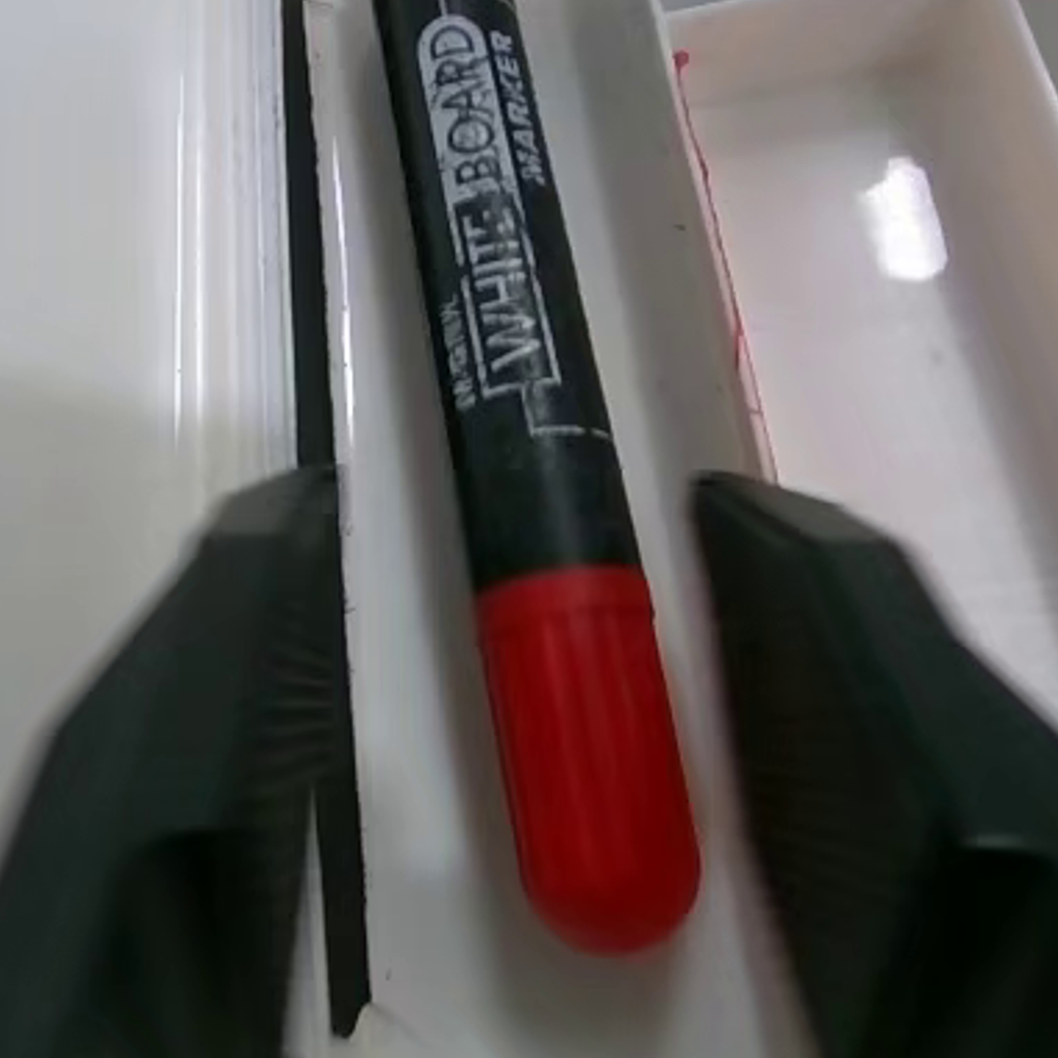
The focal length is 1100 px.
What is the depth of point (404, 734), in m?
0.107
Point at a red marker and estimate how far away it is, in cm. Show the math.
Pixel: (534, 456)
Opposite edges: (448, 439), (606, 408)
Apparent span = sqrt((606 - 448)^2 + (439 - 408)^2) = 161 px
Real span ≈ 1.5 cm
Distance = focal length * real span / apparent span = 1100 * 1.5 / 161 = 10.2 cm
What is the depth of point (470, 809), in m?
0.103
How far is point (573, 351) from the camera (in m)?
0.104
